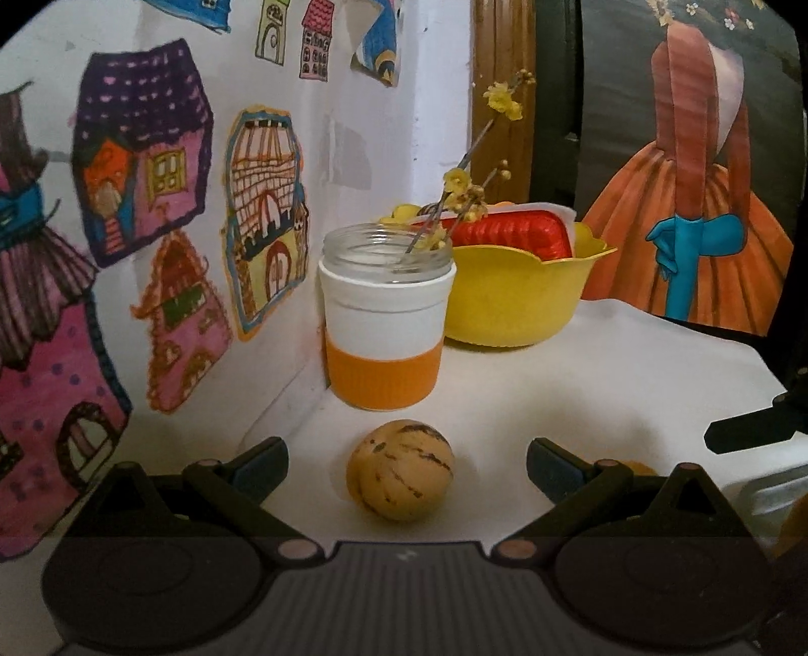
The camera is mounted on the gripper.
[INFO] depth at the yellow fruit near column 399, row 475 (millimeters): 150
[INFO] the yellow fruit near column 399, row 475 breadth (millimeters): 45
